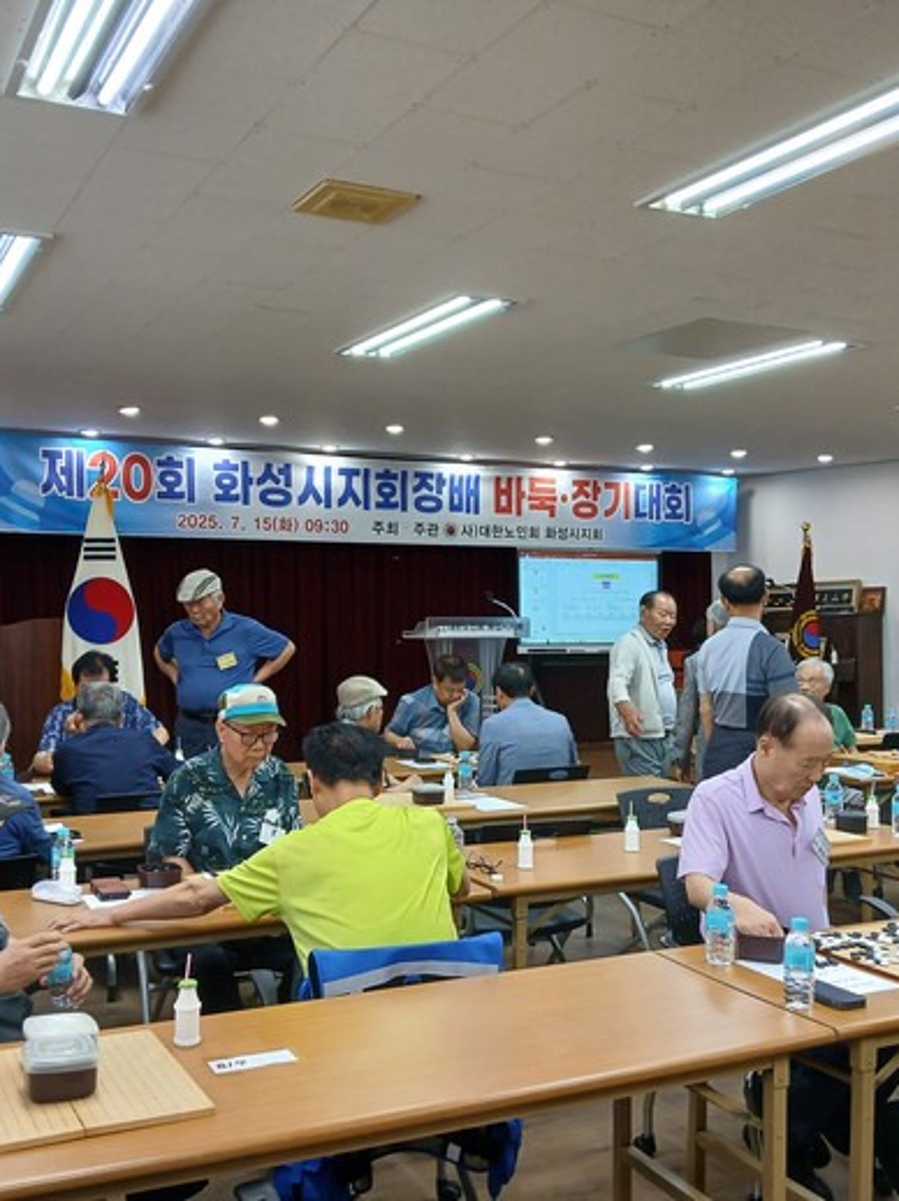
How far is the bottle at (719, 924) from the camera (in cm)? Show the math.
Endpoints: (714, 883), (725, 965)
True size ≈ 18.9 cm
Apparent size = sqrt((725 - 714)^2 + (965 - 883)^2) = 83 px
Focal length ≈ 1200 px
Distance = focal length * true size / apparent size = 1200 * 18.9 / 83 = 273.3 cm
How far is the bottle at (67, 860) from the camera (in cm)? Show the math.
Endpoints: (67, 828), (68, 884)
True size ≈ 15.8 cm
Apparent size = sqrt((68 - 67)^2 + (884 - 828)^2) = 56 px
Distance = focal length * true size / apparent size = 1200 * 15.8 / 56 = 338.6 cm
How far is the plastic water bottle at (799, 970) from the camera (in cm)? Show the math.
Endpoints: (799, 917), (799, 1011)
True size ≈ 19.2 cm
Apparent size = 1011 - 917 = 94 px
Distance = focal length * true size / apparent size = 1200 * 19.2 / 94 = 245.1 cm
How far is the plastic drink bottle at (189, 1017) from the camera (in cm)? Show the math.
Endpoints: (187, 977), (186, 1048)
True size ≈ 13.2 cm
Apparent size = sqrt((187 - 186)^2 + (1048 - 977)^2) = 71 px
Distance = focal length * true size / apparent size = 1200 * 13.2 / 71 = 223.1 cm
